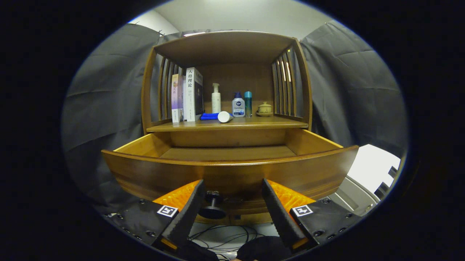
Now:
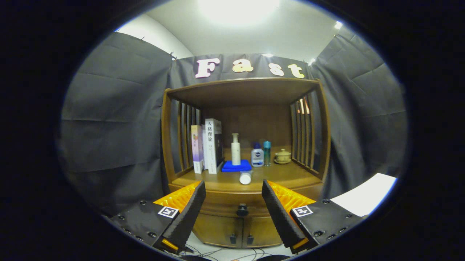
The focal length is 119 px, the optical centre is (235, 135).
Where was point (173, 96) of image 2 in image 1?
[158, 50]
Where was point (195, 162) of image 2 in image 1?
[173, 110]
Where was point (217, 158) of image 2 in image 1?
[197, 106]
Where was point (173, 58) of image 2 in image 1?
[160, 35]
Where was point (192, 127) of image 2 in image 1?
[173, 76]
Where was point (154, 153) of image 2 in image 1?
[135, 118]
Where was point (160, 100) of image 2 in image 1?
[144, 69]
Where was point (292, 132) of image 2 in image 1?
[273, 88]
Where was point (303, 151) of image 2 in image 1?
[285, 102]
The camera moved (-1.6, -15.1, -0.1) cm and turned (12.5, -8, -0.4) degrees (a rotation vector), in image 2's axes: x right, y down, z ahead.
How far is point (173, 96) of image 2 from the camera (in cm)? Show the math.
Same point in image 1: (158, 50)
Lens distortion: too large to triangulate
Depth: about 41.0 cm
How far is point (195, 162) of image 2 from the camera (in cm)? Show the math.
Same point in image 1: (173, 110)
Lens distortion: too large to triangulate
Depth: about 48.3 cm
